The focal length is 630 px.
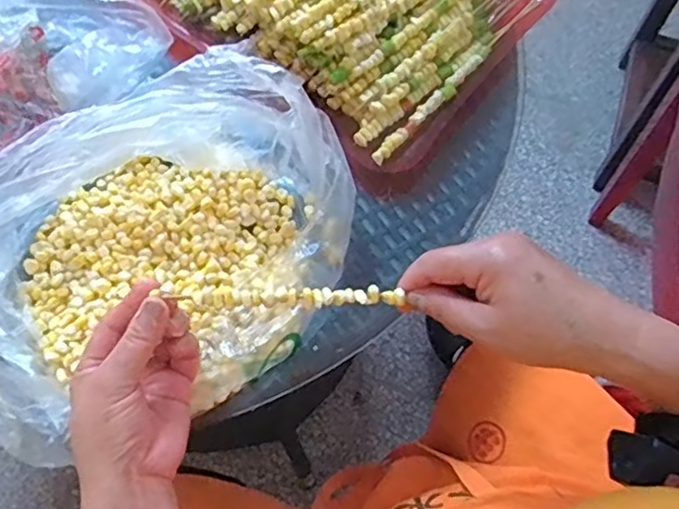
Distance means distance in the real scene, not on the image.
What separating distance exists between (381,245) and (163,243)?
0.175 meters

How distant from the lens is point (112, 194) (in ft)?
1.656

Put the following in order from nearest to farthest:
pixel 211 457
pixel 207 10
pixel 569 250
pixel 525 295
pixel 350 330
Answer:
pixel 525 295, pixel 350 330, pixel 207 10, pixel 211 457, pixel 569 250

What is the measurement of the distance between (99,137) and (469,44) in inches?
13.10

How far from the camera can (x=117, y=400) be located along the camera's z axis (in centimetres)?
35.0

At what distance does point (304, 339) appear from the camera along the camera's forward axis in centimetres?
47.7

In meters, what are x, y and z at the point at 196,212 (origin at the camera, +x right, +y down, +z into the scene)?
(-0.115, -0.034, 0.498)

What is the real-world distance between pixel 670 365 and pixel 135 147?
1.180 feet

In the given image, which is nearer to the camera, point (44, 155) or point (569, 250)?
point (44, 155)

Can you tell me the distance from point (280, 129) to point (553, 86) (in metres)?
1.212

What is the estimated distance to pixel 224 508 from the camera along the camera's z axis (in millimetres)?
598

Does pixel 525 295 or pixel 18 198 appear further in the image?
pixel 18 198

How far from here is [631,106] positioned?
138.3 centimetres

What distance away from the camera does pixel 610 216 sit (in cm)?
132.6

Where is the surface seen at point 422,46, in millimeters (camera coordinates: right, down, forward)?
(71, -179, 548)

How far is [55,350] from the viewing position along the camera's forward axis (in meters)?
0.437

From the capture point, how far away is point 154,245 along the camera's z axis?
480 mm

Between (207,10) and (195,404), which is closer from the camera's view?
(195,404)

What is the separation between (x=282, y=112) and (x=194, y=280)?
14.0 cm

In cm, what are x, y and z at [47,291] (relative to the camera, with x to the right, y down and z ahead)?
(-22.6, 2.9, 47.3)

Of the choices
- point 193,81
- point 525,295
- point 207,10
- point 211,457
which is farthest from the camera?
point 211,457

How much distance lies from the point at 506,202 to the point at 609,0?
65.4 cm

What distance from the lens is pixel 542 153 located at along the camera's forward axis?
1406 millimetres
